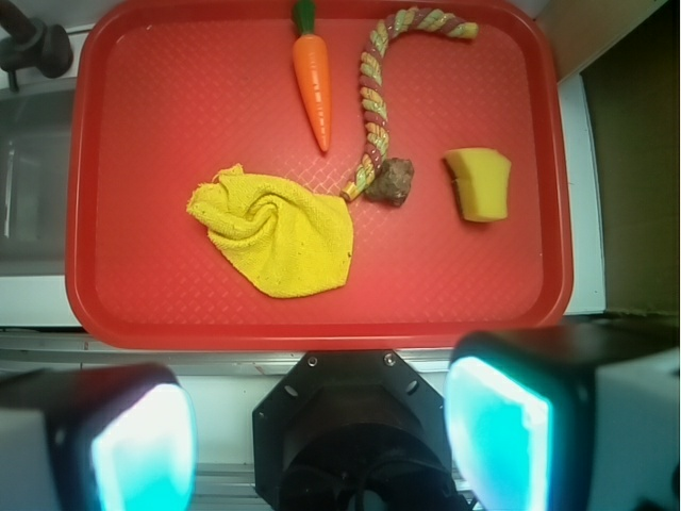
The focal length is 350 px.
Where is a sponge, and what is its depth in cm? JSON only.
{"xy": [481, 183], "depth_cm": 25.9}
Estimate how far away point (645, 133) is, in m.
0.24
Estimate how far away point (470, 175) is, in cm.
26.0
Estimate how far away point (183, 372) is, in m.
0.27
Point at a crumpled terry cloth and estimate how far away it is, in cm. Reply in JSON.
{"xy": [280, 232], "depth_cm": 26.7}
